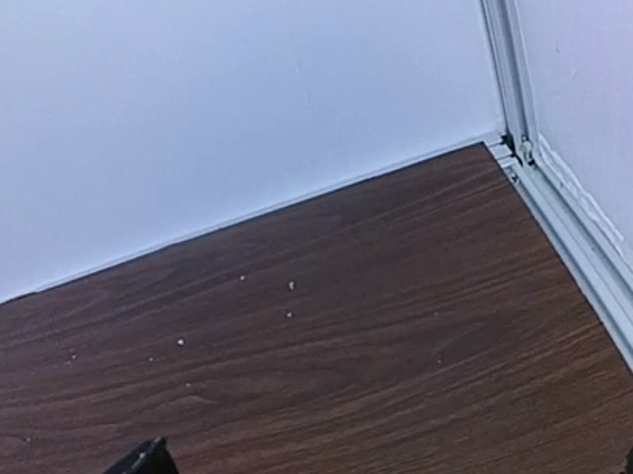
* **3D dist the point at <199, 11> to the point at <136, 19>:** 6.8cm
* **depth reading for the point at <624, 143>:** 32.8cm
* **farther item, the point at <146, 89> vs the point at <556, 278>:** the point at <146, 89>
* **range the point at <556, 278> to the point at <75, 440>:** 41.5cm
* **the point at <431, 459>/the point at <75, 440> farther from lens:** the point at <75, 440>
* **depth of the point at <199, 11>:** 48.2cm
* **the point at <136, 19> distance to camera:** 48.3cm
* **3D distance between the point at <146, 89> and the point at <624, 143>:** 45.5cm
